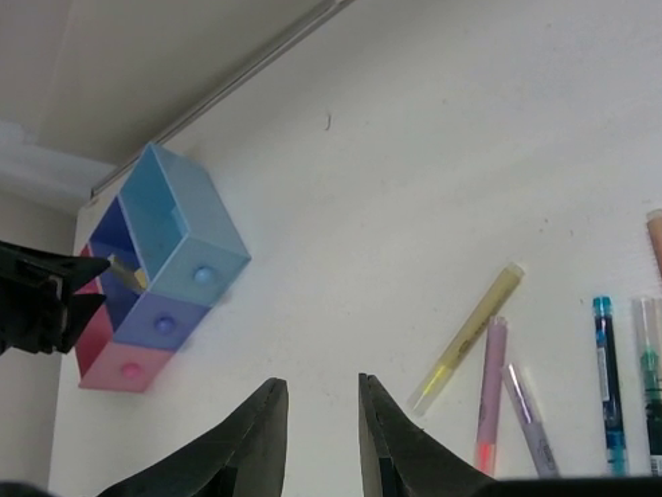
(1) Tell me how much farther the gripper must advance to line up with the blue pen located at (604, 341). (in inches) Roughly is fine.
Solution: 4 in
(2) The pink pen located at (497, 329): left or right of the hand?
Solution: right
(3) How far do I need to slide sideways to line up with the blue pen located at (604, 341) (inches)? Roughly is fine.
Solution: 6 in right
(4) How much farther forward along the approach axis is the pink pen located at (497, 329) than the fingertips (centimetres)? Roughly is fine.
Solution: 13 cm
